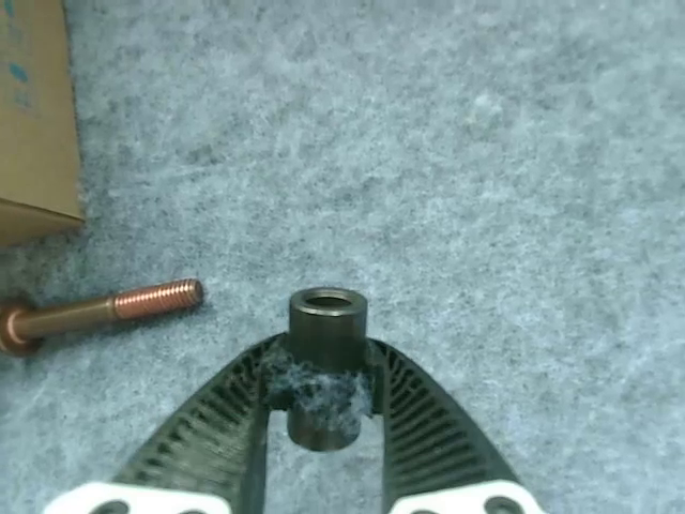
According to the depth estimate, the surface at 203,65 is 6.8 in from the camera.
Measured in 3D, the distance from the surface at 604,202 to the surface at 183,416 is 5.0 in.
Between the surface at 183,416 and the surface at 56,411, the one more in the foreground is the surface at 183,416.
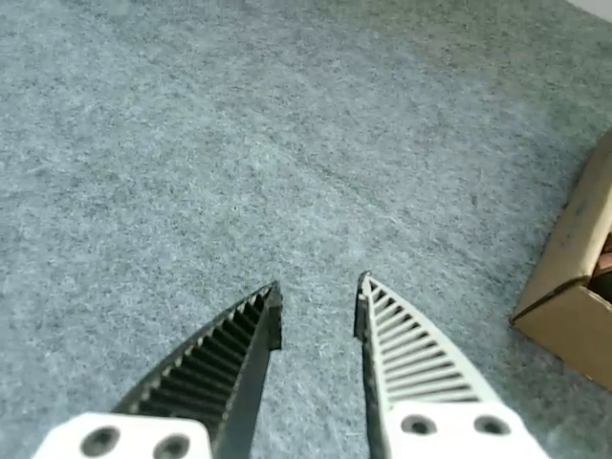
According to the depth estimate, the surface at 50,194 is 8.2 in from the camera.
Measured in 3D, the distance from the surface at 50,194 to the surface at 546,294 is 8.9 in.
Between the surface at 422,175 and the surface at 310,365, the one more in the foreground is the surface at 310,365.
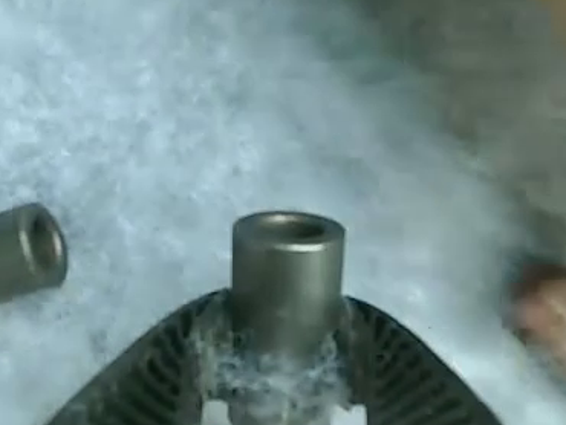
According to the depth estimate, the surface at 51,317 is 6.4 in from the camera.
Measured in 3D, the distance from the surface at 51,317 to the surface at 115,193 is 1.3 in.
